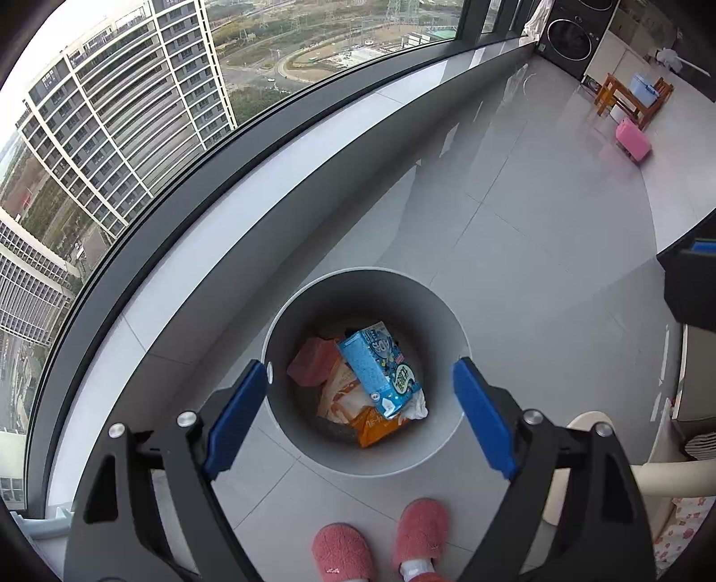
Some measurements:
### what depth is point <149, 359> at
A. 0.768 meters B. 0.241 meters C. 0.522 meters D. 0.355 meters
D. 0.355 meters

### what depth is point <355, 97> at
A. 0.868 meters B. 1.330 meters C. 0.567 meters D. 2.038 meters
C. 0.567 meters

### what depth is point <163, 337> at
A. 0.178 meters B. 0.364 meters C. 0.746 meters
B. 0.364 meters

